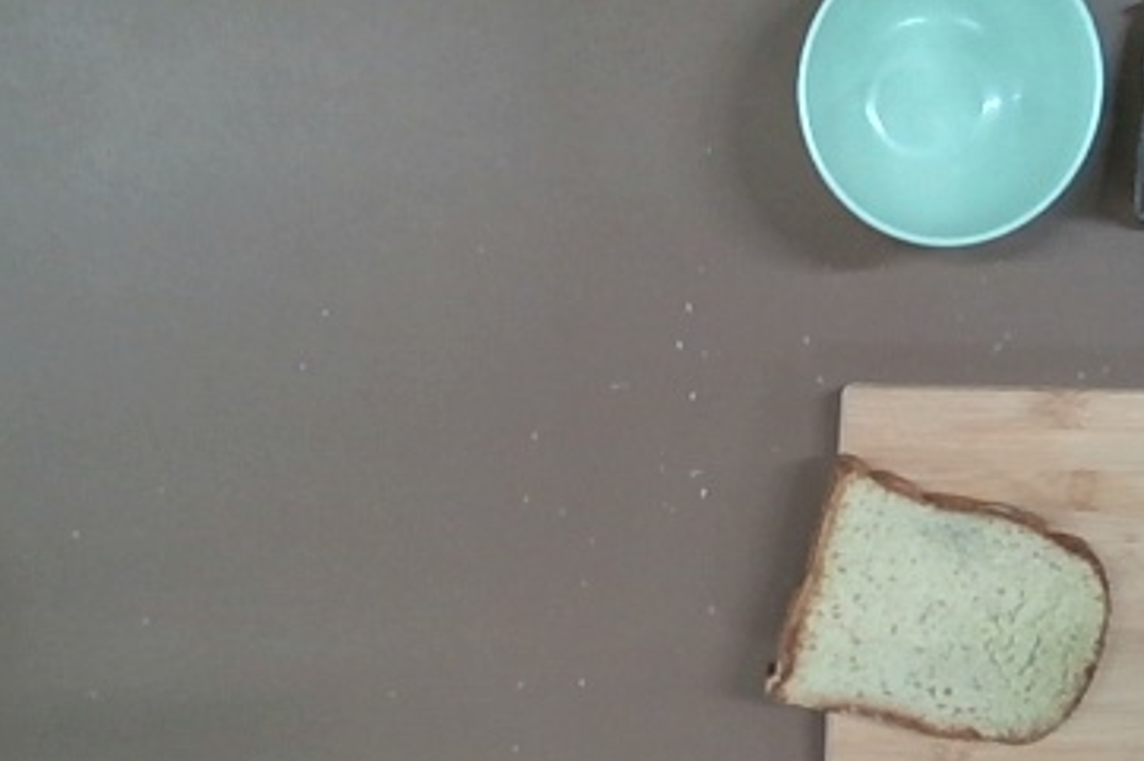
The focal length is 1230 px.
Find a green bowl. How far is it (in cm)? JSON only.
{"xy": [949, 74], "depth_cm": 51.0}
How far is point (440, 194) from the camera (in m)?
0.531
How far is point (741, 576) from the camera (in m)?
0.575
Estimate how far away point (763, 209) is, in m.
0.537
